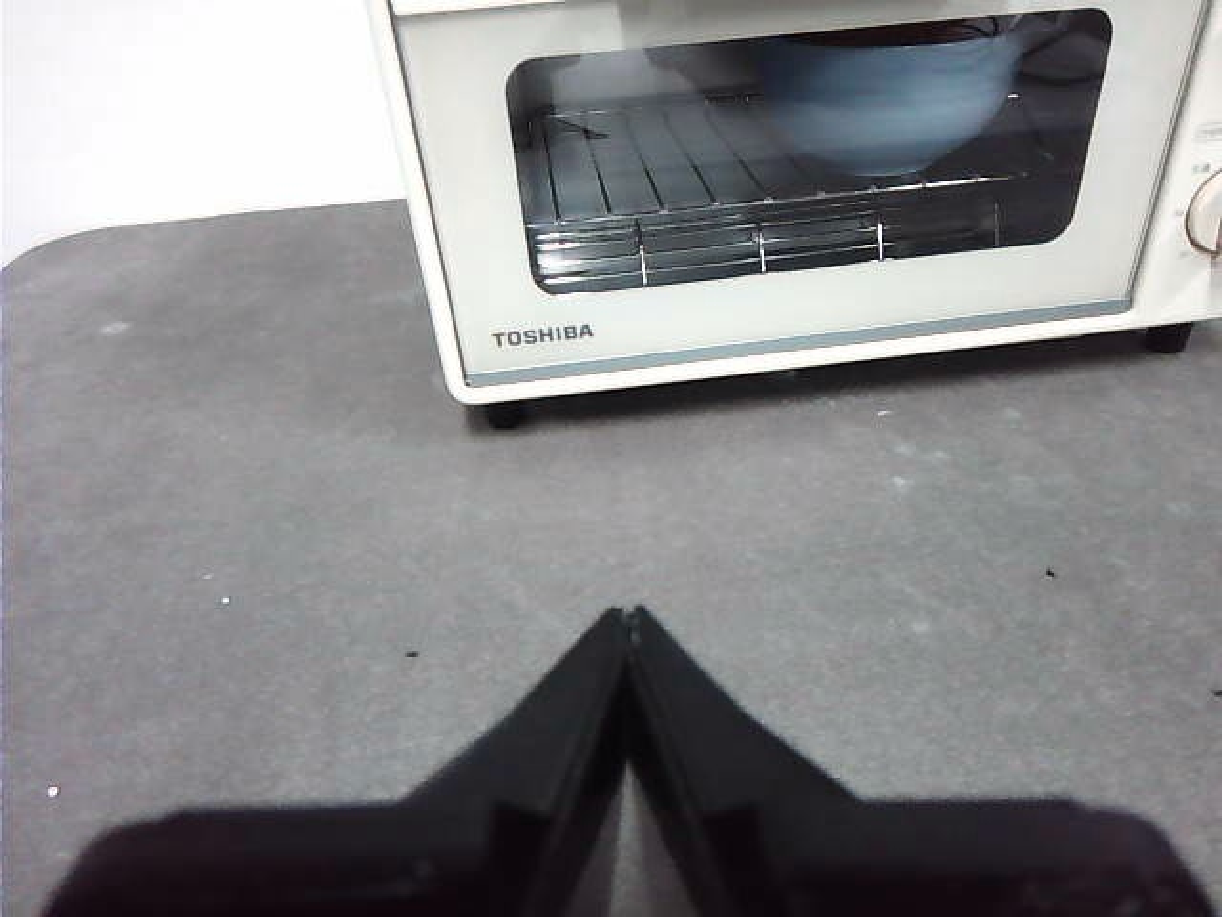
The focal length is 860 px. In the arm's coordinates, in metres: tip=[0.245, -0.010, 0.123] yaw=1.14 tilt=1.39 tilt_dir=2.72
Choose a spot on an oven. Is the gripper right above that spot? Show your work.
Oven: pixel (821, 128)
Spot straight below the gripper: below the image
Error right in the image ≈ 0.074 m
Error up in the image ≈ 0.250 m
Image right, in the arm's axes = (cos(yaw), sin(yaw)) = (cos(1.14), sin(1.14)) = (0.418, 0.909)
Image up, in the arm's axes = (-sin(yaw), cos(yaw)) = (-0.909, 0.418)
Move = error right × image right + error up × image up = 0.074 × (0.418, 0.909) + 0.250 × (-0.909, 0.418) = (-0.196, 0.172) m
New position = tip + move = (0.245, -0.010) + (-0.196, 0.172) = (0.049, 0.162) m
Distance to move = √((-0.196)² + 0.172²) = 0.261 m
Lined up (within 0.02 m)? 0.261 ≥ 0.02, so no
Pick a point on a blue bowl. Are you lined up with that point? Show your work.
Blue bowl: pixel (884, 109)
Spot straight below the gripper: below the image
Error right in the image ≈ 0.098 m
Error up in the image ≈ 0.252 m
Image right, in the arm's axes = (cos(yaw), sin(yaw)) = (cos(1.14), sin(1.14)) = (0.418, 0.909)
Image up, in the arm's axes = (-sin(yaw), cos(yaw)) = (-0.909, 0.418)
Move = error right × image right + error up × image up = 0.098 × (0.418, 0.909) + 0.252 × (-0.909, 0.418) = (-0.188, 0.194) m
New position = tip + move = (0.245, -0.010) + (-0.188, 0.194) = (0.057, 0.184) m
Distance to move = √((-0.188)² + 0.194²) = 0.270 m
Lined up (within 0.02 m)? 0.270 ≥ 0.02, so no
